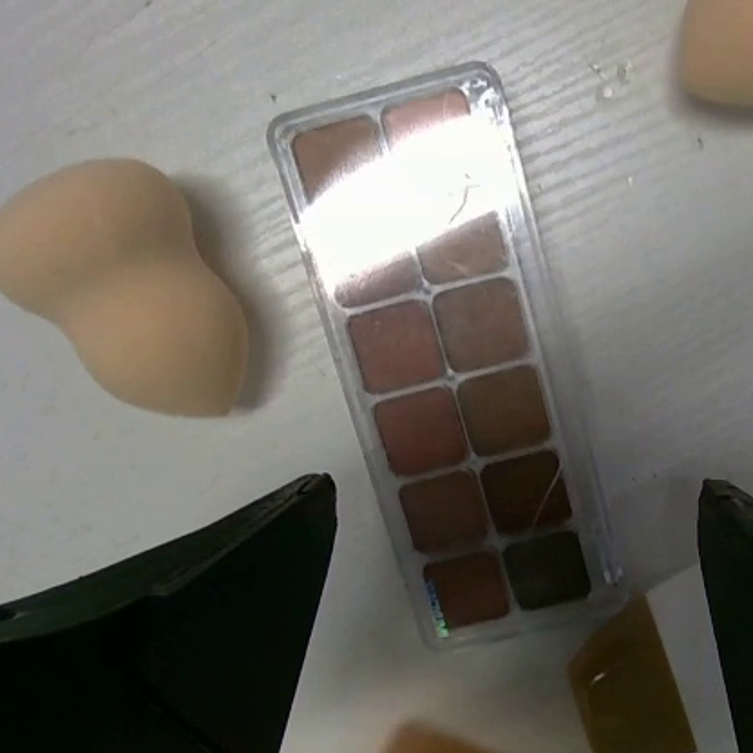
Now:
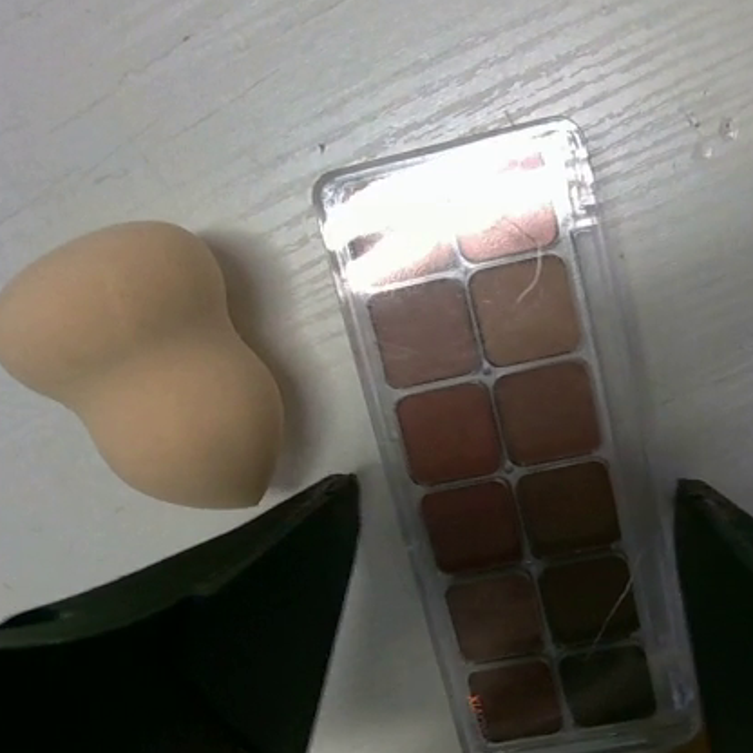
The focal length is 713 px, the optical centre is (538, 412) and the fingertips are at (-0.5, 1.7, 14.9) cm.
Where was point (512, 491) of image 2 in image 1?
[454, 397]
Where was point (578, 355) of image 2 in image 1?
[505, 273]
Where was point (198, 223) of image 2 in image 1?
[165, 167]
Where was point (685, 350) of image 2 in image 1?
[599, 267]
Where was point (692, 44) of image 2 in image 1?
[590, 1]
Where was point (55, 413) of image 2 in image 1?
[42, 329]
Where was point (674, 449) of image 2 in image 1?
[592, 355]
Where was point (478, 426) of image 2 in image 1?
[422, 342]
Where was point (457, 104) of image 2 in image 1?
[391, 57]
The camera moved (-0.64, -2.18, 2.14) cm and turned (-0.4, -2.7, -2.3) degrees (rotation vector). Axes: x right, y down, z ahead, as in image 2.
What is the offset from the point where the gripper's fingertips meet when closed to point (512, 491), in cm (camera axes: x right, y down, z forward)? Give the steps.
Match in image 1: (454, 397)
Lens distortion: small
Corrected for the turn = (454, 397) rotated by (0.4, 2.7, 2.3) degrees = (489, 389)
Parallax in y = 389 - 491 = -102 px
Pixels from centre = 389 - 412 = -23 px
Depth = (focal length * move down - pixels from centre * move ahead) / parallax = (713 * (-2.18) - (-23) * 2.14) / (-102) = (-1554.34 - (-49.22)) / (-102) = -1505.12 / (-102) = 14.8 cm
Right of the camera = (x - centre x) * depth / focal length = (512 - 538) * 14.8 / 713 = -0.5 cm
Down from the camera = (y - centre y) * depth / focal length = (491 - 412) * 14.8 / 713 = 1.6 cm
Offset = (right, down, depth) - fingertips = (-0.5, 1.6, 14.8) - (-0.5, 1.7, 14.9) = (0.0, -0.1, -0.1) cm
Between the fingers? yes
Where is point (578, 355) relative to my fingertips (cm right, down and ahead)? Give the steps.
Match in image 1: (505, 273)
Lens distortion: small
Corrected for the turn = (505, 273) rotated by (0.4, 2.7, 2.3) degrees = (544, 267)
Parallax in y = 267 - 355 = -88 px
Pixels from centre = 267 - 412 = -145 px
Depth = (focal length * move down - pixels from centre * move ahead) / parallax = (713 * (-2.18) - (-145) * 2.14) / (-88) = (-1554.34 - (-310.3)) / (-88) = -1244.04 / (-88) = 14.1 cm
Right of the camera = (x - centre x) * depth / focal length = (578 - 538) * 14.1 / 713 = 0.8 cm
Down from the camera = (y - centre y) * depth / focal length = (355 - 412) * 14.1 / 713 = -1.1 cm
Offset = (right, down, depth) - fingertips = (0.8, -1.1, 14.1) - (-0.5, 1.7, 14.9) = (1.3, -2.8, -0.8) cm
Between the fingers? no
